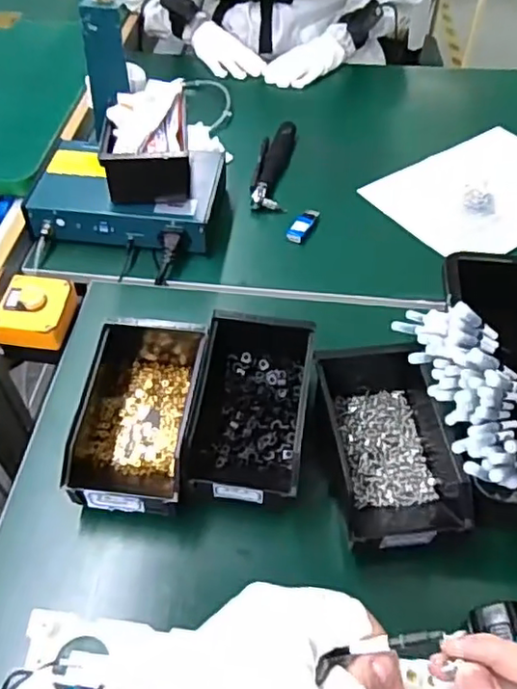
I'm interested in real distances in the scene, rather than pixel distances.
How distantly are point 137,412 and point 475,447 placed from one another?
0.320 m

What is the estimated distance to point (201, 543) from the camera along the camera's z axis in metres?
0.559

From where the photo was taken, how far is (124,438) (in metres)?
0.610

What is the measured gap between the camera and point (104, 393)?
623 millimetres

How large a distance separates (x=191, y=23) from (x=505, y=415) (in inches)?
36.18

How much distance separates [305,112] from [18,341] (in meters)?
0.662

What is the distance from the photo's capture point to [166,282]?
0.743 metres

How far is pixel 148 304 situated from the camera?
0.728 m

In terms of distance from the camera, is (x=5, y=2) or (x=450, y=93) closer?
(x=450, y=93)

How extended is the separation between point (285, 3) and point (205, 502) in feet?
2.979

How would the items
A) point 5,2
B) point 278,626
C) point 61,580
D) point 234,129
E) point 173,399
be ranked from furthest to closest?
point 5,2 > point 234,129 > point 173,399 > point 61,580 > point 278,626

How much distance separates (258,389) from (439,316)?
0.617ft

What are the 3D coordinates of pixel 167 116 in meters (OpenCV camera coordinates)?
(-0.115, -0.289, 0.764)

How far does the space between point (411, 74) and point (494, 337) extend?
742 millimetres

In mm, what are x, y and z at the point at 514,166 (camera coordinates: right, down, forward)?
(350, -244, 847)

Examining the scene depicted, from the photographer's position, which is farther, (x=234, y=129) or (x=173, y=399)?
(x=234, y=129)

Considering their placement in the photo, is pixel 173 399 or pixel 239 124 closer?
pixel 173 399

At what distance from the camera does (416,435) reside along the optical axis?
610mm

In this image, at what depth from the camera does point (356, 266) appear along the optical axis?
2.559 feet

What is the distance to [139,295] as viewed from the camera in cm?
73.3

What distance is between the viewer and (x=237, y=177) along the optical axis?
0.877 m

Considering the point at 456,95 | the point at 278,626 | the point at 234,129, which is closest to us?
the point at 278,626

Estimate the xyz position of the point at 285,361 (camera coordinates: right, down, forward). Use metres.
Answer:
(0.028, 0.018, 0.641)
